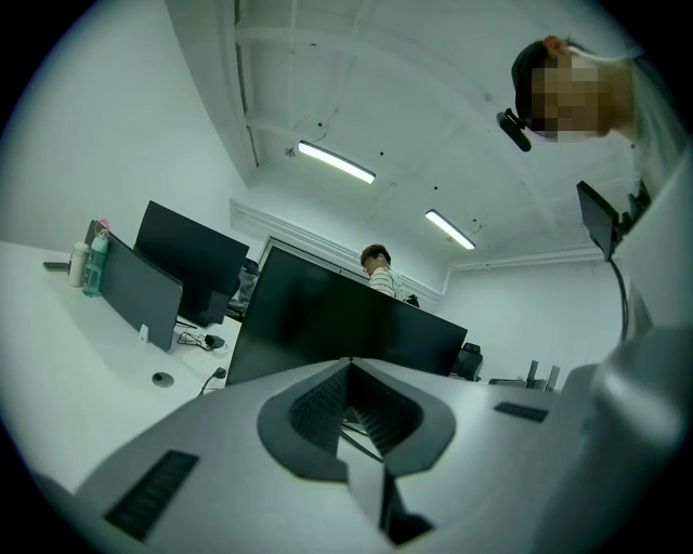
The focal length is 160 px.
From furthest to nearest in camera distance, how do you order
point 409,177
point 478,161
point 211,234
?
point 409,177, point 478,161, point 211,234

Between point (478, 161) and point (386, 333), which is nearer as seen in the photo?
point (386, 333)

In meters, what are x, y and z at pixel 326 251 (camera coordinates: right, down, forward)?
(-0.467, -0.591, 3.652)

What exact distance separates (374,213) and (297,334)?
11.324ft

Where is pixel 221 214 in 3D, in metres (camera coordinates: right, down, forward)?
(-2.420, -1.215, 2.588)

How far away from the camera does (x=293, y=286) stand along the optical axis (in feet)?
1.161

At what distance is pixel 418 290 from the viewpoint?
12.946 feet

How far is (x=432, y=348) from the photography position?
428 mm

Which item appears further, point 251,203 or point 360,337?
point 251,203

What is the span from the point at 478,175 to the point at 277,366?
10.378 ft

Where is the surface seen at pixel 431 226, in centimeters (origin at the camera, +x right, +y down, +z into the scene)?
(194.4, -117.8, 344.2)

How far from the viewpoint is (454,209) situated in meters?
2.708

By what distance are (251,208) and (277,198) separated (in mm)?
652

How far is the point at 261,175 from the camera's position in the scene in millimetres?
3223

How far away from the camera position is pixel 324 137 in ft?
7.513

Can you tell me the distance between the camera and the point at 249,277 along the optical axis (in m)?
2.377

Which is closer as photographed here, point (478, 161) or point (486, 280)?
point (478, 161)

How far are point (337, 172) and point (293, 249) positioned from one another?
6.450ft

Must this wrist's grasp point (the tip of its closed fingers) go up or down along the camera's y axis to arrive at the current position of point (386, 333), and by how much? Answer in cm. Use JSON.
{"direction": "down", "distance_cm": 9.1}

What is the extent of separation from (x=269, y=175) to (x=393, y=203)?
293.7 centimetres

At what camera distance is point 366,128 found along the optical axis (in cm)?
191.5

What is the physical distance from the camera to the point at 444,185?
7.678ft

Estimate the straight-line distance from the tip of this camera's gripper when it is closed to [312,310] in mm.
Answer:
268

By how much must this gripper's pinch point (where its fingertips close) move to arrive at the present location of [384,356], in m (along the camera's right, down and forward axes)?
(0.091, 0.154, 0.289)

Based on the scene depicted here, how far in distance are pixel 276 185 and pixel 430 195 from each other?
3281mm

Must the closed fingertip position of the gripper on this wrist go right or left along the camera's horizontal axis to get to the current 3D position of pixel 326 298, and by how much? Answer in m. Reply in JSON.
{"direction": "left", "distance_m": 0.055}

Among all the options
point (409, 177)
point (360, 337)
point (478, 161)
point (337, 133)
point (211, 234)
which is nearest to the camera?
point (360, 337)
